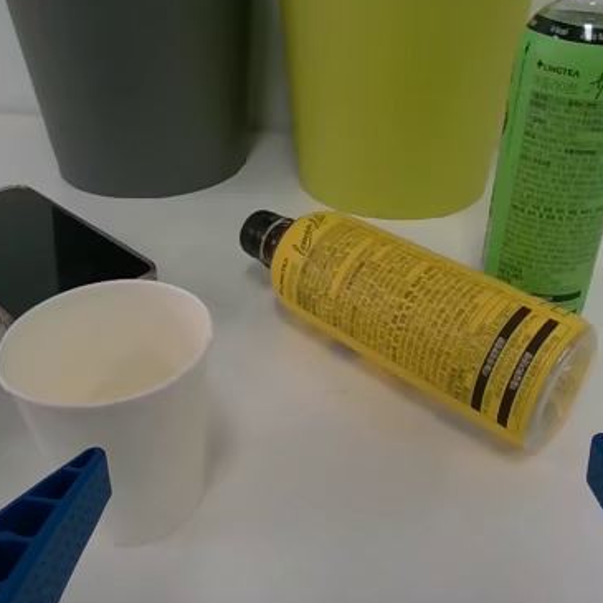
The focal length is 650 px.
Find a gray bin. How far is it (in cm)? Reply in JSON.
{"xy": [129, 15], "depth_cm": 42.5}
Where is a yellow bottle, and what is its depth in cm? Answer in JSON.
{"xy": [517, 367], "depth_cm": 26.6}
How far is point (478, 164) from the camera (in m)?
0.50
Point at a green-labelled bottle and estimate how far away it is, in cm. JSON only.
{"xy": [575, 81], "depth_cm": 29.6}
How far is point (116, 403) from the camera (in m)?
0.20
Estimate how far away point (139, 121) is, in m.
0.47
